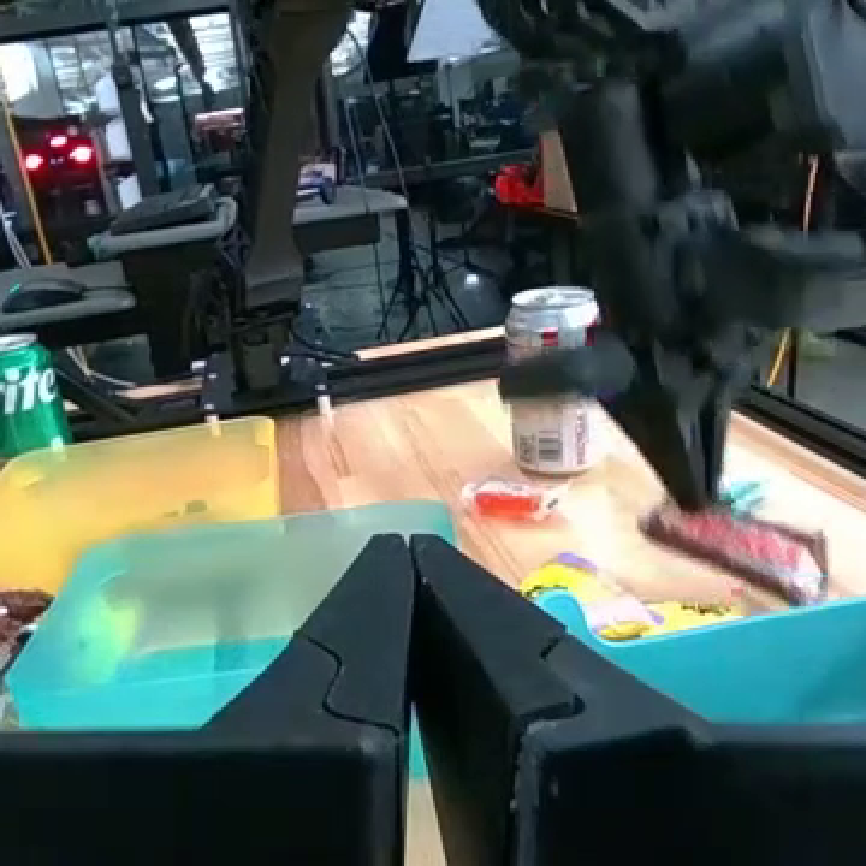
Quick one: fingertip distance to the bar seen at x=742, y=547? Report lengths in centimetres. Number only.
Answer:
33.2
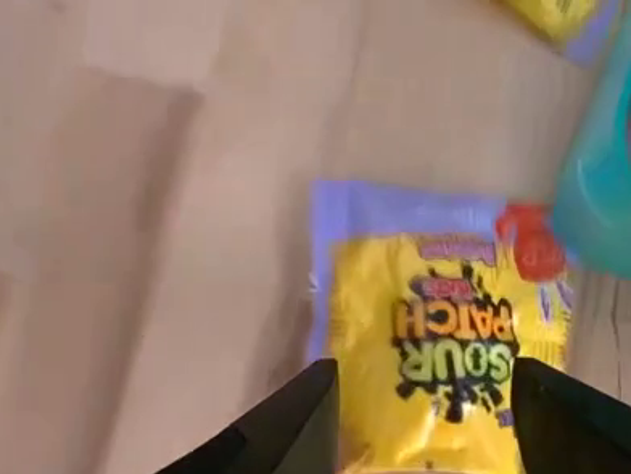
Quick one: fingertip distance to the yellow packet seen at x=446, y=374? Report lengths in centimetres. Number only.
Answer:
3.0
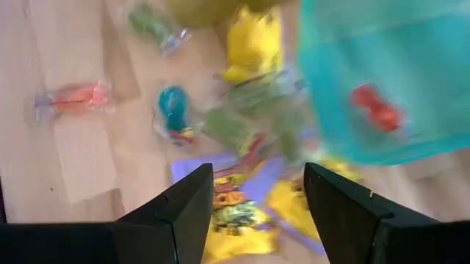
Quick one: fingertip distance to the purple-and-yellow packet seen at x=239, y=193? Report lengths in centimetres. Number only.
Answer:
8.0
